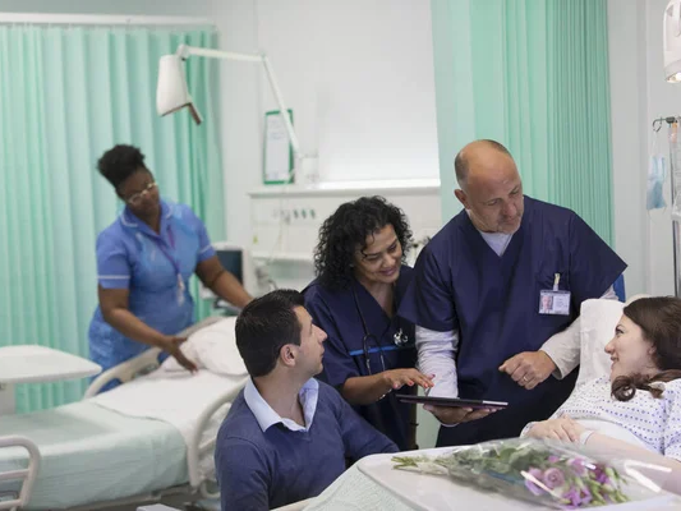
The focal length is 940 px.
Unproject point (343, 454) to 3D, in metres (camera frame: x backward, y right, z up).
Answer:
(-2.21, 0.01, -0.46)

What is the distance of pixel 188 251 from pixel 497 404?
2.07 m

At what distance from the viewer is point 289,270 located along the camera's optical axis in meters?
4.98

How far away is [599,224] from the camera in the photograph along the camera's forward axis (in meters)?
3.18

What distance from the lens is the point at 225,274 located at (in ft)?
13.0

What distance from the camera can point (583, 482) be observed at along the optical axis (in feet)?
4.64

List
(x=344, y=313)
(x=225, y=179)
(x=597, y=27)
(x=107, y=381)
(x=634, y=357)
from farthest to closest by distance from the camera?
(x=225, y=179), (x=107, y=381), (x=597, y=27), (x=344, y=313), (x=634, y=357)

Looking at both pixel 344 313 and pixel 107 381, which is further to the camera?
pixel 107 381

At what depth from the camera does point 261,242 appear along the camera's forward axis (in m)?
5.03

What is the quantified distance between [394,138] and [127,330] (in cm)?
157

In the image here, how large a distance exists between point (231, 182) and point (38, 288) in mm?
1269

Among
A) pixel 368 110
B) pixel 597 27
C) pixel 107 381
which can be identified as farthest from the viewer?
pixel 368 110

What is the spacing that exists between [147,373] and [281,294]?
1876mm

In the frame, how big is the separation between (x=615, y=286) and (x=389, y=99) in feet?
7.00

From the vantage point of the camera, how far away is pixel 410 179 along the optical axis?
14.2 ft

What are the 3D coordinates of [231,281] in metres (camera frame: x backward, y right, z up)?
(-3.93, -0.45, -0.11)

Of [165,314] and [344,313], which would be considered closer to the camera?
[344,313]

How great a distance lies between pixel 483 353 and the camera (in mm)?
2397

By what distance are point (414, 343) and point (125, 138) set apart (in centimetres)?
270

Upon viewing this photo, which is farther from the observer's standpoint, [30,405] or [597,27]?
[30,405]

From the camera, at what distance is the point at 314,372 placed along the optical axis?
216cm

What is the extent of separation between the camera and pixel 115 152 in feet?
11.7

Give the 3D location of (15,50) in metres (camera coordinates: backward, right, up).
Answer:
(-4.45, -1.53, 0.97)
